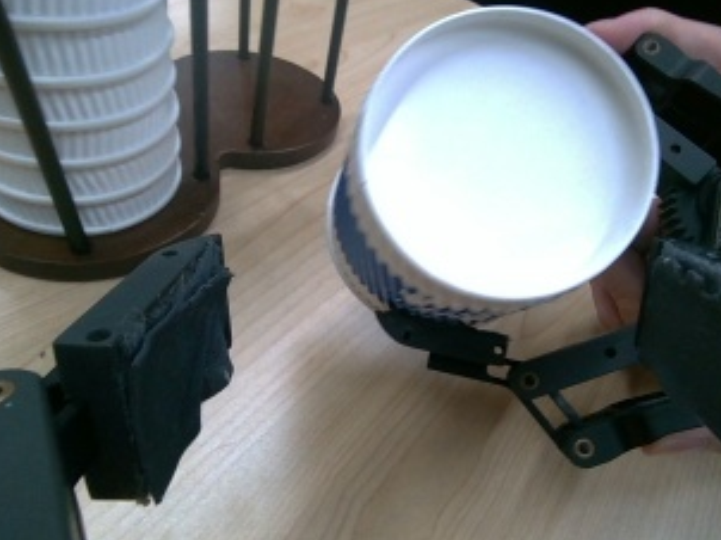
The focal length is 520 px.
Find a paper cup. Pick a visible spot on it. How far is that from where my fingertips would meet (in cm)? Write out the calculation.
Where the fingertips would meet: pixel (426, 290), depth ~ 11.4 cm
Paper cup: pixel (495, 185), depth ~ 10.6 cm
Ahead = object depth - fingertip depth = 10.6 - 11.4 = -0.8 cm
Right of the fingertips ~ 1.3 cm
Down from the fingertips ~ -2.2 cm
Total distance = sqrt(ahead**2 + right**2 + down**2) = sqrt((-0.8)**2 + 1.3**2 + (-2.2)**2) = 2.7 cm
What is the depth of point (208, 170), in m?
0.242
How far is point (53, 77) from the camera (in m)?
0.157
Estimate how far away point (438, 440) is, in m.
0.189
